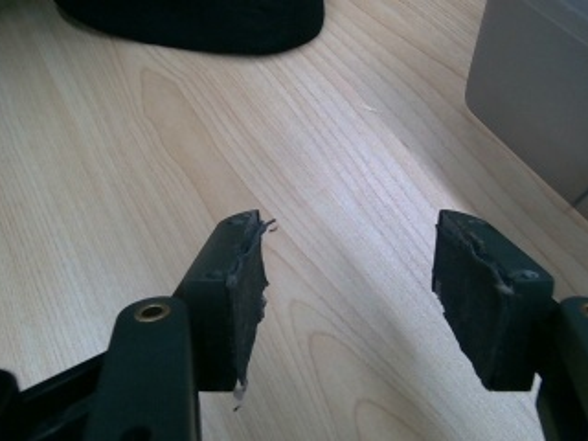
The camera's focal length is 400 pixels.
The point at (427, 241) and the point at (254, 175): which one is nearer to the camera?
the point at (427, 241)
The point at (254, 247) and the point at (59, 280): which one is nearer to the camera?
the point at (254, 247)
What distance separates the point at (311, 114) from the camera?
about 0.197 metres
Distance between the point at (254, 175) and the point at (208, 109) please
about 0.049 metres
Camera distance of the point at (208, 109)?
about 0.210 metres
the depth at the point at (260, 166)?
about 0.191 metres
